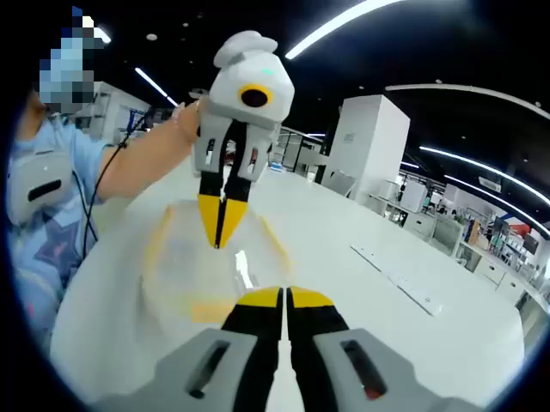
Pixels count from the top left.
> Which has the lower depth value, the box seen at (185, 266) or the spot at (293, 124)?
the box seen at (185, 266)
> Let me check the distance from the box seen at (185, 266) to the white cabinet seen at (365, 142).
about 323.0 centimeters
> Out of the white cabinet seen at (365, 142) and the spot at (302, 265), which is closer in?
the spot at (302, 265)
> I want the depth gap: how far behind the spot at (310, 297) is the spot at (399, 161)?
about 294.8 centimeters
